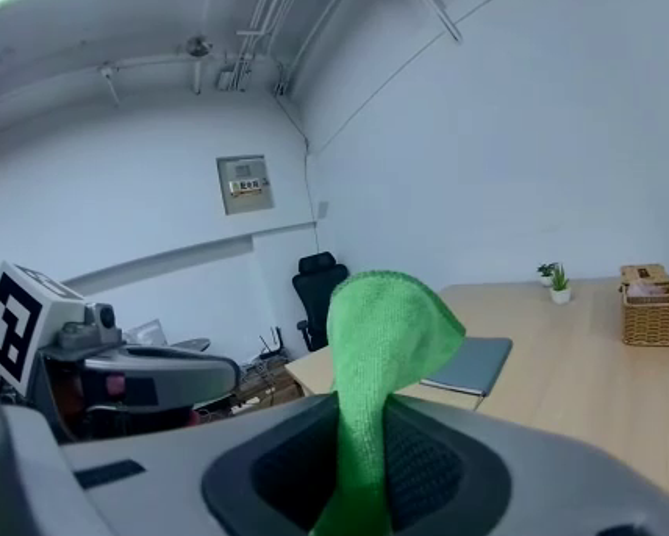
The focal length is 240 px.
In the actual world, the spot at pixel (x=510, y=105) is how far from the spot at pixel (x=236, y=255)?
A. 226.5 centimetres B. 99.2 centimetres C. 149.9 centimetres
A.
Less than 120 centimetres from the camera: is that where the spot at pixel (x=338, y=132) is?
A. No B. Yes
A.
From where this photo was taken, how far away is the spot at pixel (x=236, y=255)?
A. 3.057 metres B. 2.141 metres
B.
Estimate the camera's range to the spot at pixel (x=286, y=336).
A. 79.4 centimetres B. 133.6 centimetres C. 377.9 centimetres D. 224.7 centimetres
D.
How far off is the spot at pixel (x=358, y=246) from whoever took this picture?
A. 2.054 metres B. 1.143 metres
A.
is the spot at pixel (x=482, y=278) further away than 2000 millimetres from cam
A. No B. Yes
A.
